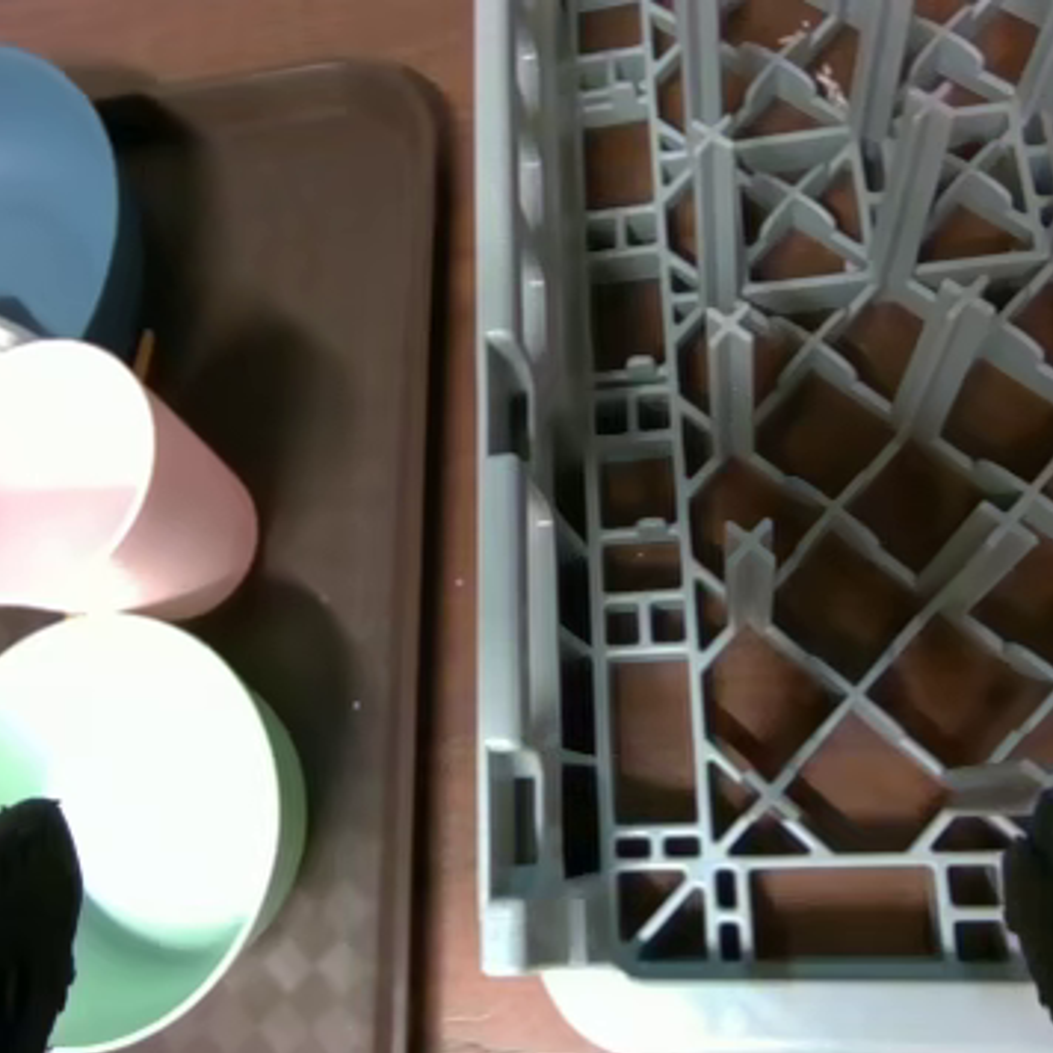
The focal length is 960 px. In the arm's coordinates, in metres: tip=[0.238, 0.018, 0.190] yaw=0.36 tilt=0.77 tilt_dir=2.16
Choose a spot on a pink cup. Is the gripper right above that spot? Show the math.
Pink cup: pixel (81, 513)
Spot straight below the gripper: (675, 856)
Gap right in the image ~ -0.176 m
Gap up in the image ~ 0.099 m
Image right, in the arm's axes = (cos(yaw), sin(yaw)) = (cos(0.36), sin(0.36)) = (0.936, 0.352)
Image up, in the arm's axes = (-sin(yaw), cos(yaw)) = (-0.352, 0.936)
Move = gap right * image right + gap up * image up = -0.176 * (0.936, 0.352) + 0.099 * (-0.352, 0.936) = (-0.200, 0.031) m
Goal = tip + move = (0.238, 0.018) + (-0.200, 0.031) = (0.038, 0.049) m
Length of the move = sqrt((-0.200)**2 + 0.031**2) = 0.202 m
Lined up (within 0.02 m)? 0.202 >= 0.02, so no
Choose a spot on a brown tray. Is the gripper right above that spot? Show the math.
Brown tray: pixel (279, 161)
Spot straight below the gripper: (675, 856)
Gap right in the image ~ -0.146 m
Gap up in the image ~ 0.260 m
Image right, in the arm's axes = (cos(yaw), sin(yaw)) = (cos(0.36), sin(0.36)) = (0.936, 0.352)
Image up, in the arm's axes = (-sin(yaw), cos(yaw)) = (-0.352, 0.936)
Move = gap right * image right + gap up * image up = -0.146 * (0.936, 0.352) + 0.260 * (-0.352, 0.936) = (-0.228, 0.192) m
Goal = tip + move = (0.238, 0.018) + (-0.228, 0.192) = (0.010, 0.210) m
Length of the move = sqrt((-0.228)**2 + 0.192**2) = 0.298 m
Lined up (within 0.02 m)? 0.298 >= 0.02, so no
